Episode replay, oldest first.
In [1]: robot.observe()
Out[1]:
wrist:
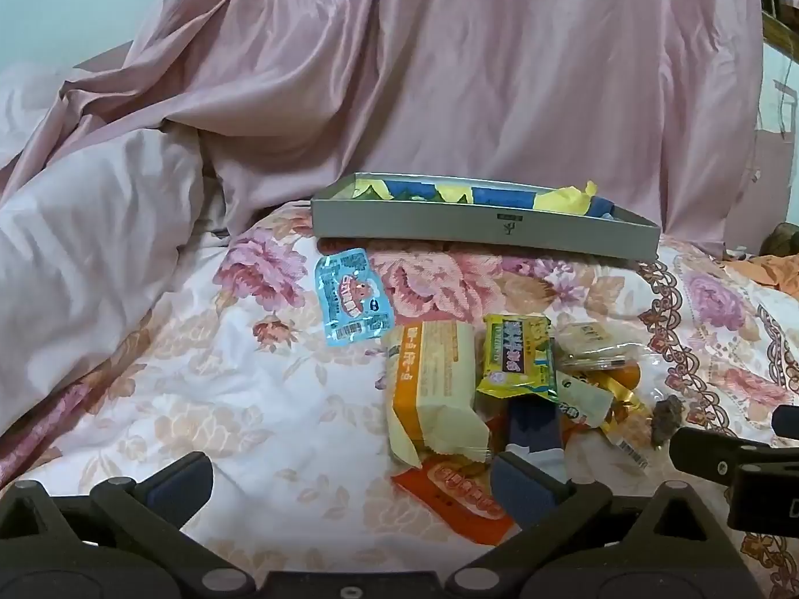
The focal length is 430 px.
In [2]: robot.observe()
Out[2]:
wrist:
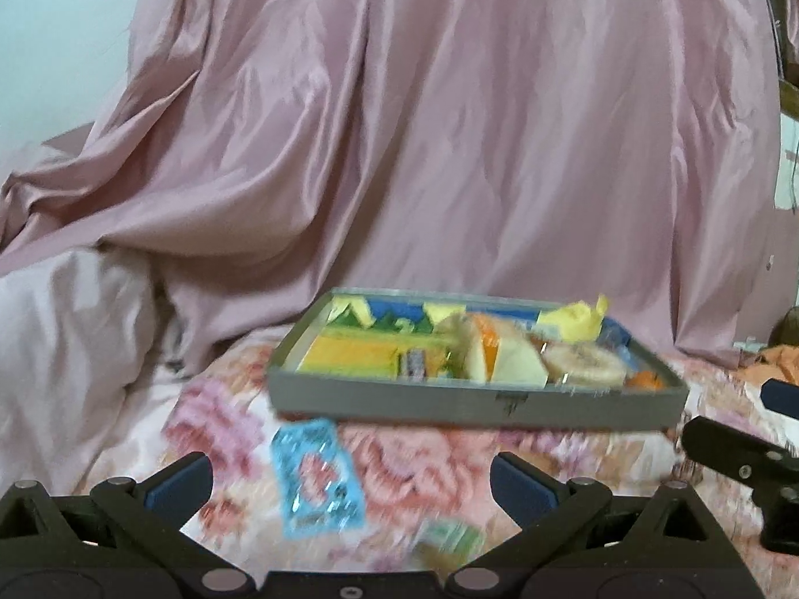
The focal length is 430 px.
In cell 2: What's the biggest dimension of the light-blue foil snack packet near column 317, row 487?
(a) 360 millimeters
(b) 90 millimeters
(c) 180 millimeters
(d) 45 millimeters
(b)
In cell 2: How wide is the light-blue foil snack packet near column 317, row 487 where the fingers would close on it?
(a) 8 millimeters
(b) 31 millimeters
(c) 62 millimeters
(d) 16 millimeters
(c)
